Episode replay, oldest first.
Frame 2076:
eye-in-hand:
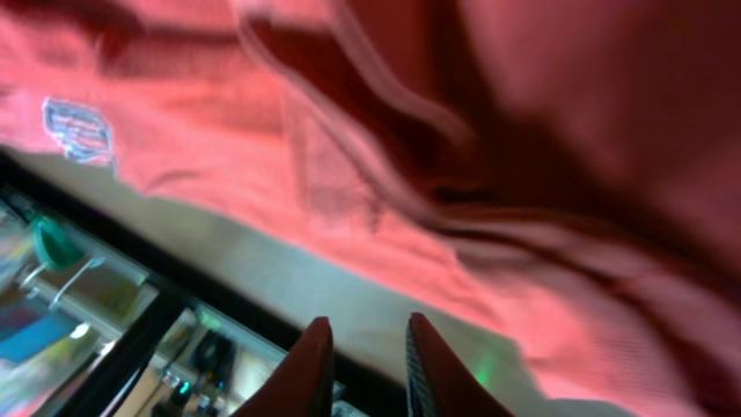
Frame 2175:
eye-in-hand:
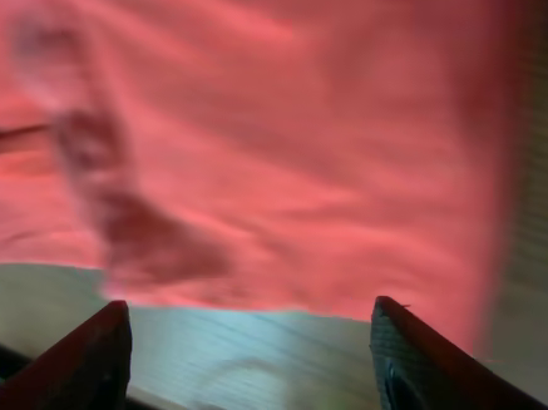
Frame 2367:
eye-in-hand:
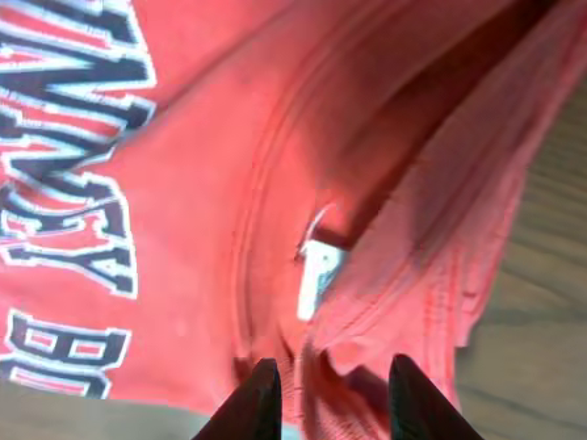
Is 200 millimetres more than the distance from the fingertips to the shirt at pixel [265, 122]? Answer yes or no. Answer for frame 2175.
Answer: yes
